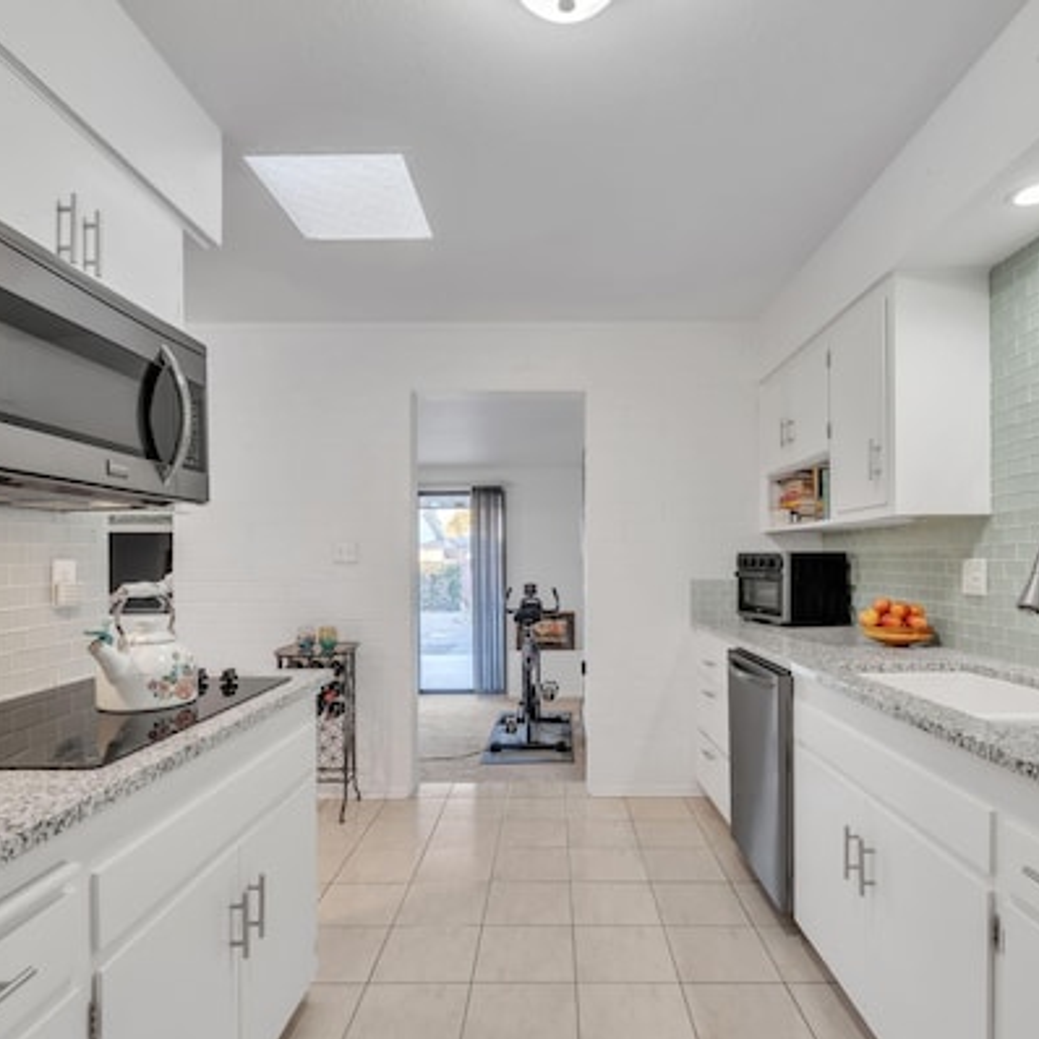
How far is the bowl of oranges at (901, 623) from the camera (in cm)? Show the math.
Edges: (857, 624), (932, 625)
Actual size ≈ 26.8 cm
Size in the image = √((932 - 857)² + (625 - 624)²) = 75 px
Focal length ≈ 730 px
Depth = focal length × actual size / size in the image = 730 × 26.8 / 75 = 260.9 cm
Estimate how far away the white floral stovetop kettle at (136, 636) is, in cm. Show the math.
Edges: (143, 581), (143, 711)
Actual size ≈ 27.5 cm
Size in the image = 711 - 581 = 130 px
Depth = focal length × actual size / size in the image = 730 × 27.5 / 130 = 154.4 cm
